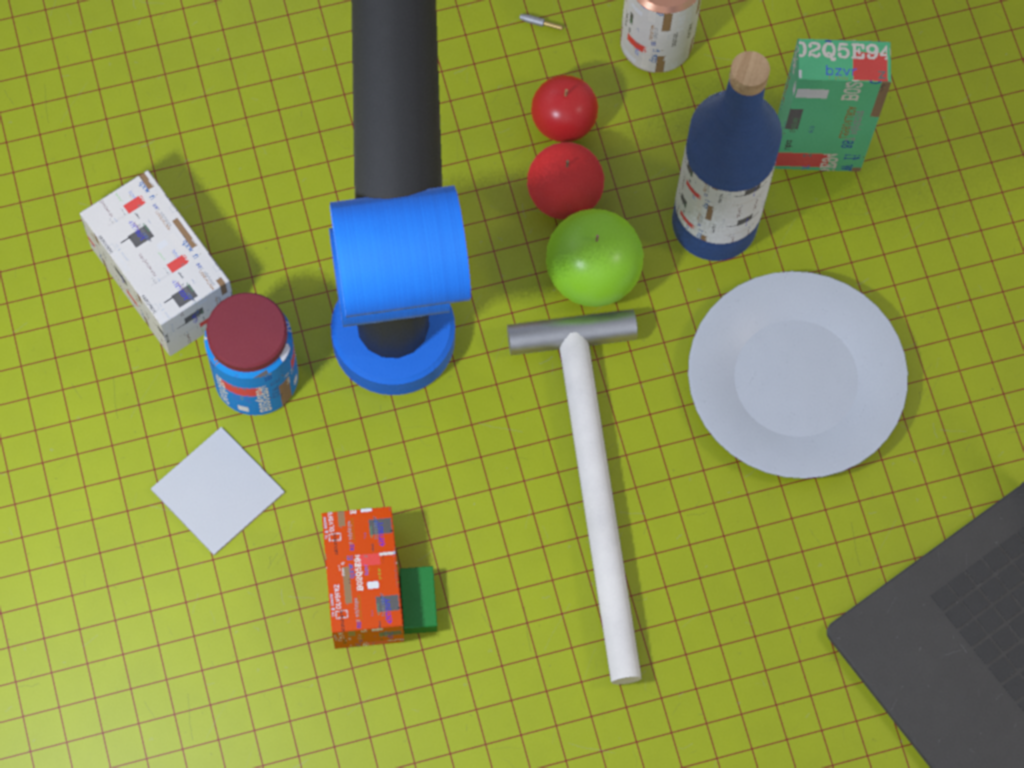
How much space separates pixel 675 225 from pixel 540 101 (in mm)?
161

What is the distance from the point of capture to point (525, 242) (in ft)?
7.60

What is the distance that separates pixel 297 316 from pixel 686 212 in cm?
34.9

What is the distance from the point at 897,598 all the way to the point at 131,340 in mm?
692

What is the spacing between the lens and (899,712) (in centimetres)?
216.9

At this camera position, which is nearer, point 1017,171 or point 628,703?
point 628,703

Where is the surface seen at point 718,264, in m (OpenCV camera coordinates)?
(0.182, -0.105, 2.313)

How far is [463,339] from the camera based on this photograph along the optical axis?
228.5 cm

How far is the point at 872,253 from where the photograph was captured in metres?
2.32

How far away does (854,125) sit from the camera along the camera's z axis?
2256 millimetres

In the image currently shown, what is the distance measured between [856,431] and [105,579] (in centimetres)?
65.0

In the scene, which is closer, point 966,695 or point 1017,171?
point 966,695

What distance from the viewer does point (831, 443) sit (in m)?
2.25

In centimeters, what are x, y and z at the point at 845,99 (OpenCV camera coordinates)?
(28.0, -23.9, 220.9)

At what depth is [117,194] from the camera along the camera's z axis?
2241 millimetres

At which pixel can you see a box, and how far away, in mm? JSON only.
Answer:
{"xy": [156, 261], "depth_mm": 2221}

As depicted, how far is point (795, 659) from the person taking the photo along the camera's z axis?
86.40 inches
